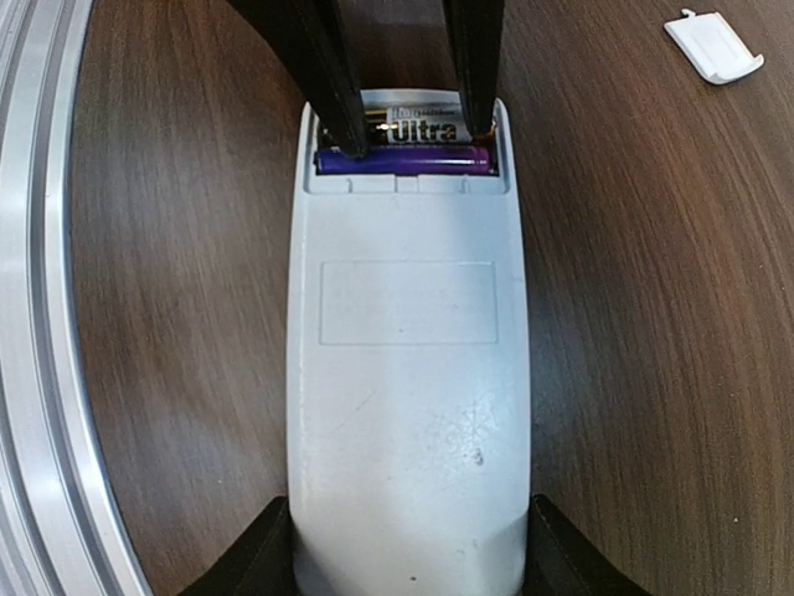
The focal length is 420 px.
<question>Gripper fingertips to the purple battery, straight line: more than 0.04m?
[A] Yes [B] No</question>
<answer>A</answer>
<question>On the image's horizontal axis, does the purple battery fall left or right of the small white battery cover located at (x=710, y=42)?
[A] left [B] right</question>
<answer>A</answer>
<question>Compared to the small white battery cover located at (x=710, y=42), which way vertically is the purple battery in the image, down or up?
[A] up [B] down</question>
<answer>B</answer>
